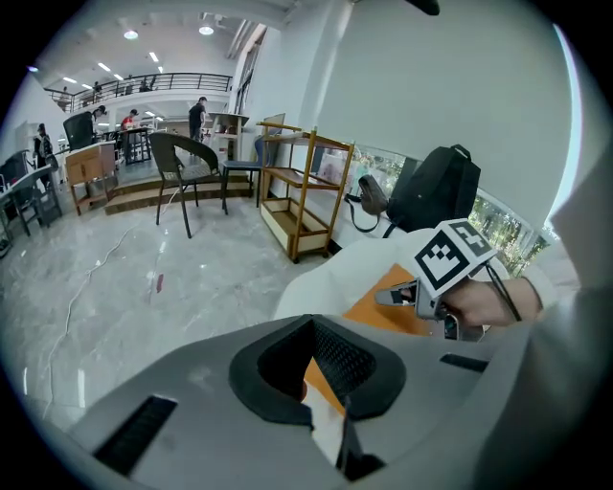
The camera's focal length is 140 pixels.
Please report the distance between the lens and the spot at pixel (306, 270).

about 81.2cm

Find the distance between the spot at pixel (437, 304) and the camera.

about 12.9cm

Which one is closer up, the spot at pixel (211, 201) or the spot at pixel (225, 208)?

the spot at pixel (225, 208)

Need to know the nearer one: the spot at pixel (371, 179) or the spot at pixel (230, 145).

the spot at pixel (371, 179)

Find the depth of the spot at pixel (221, 188).

about 140.1cm

